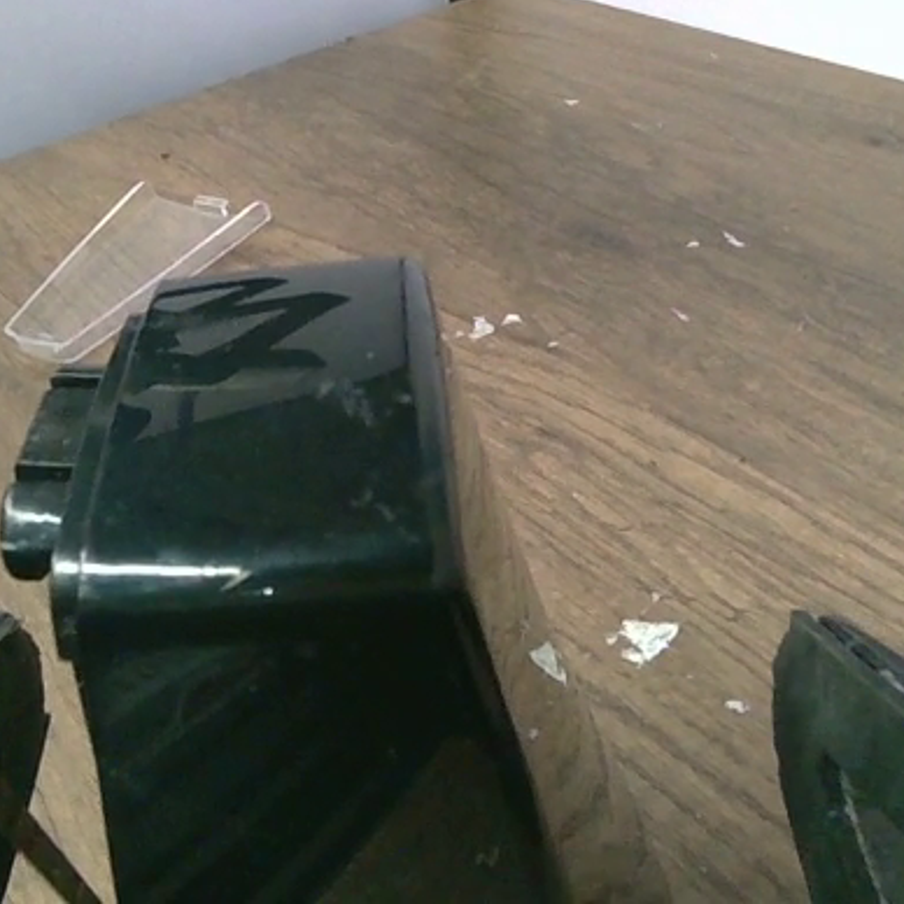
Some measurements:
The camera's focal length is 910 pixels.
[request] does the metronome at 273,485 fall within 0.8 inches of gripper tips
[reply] No.
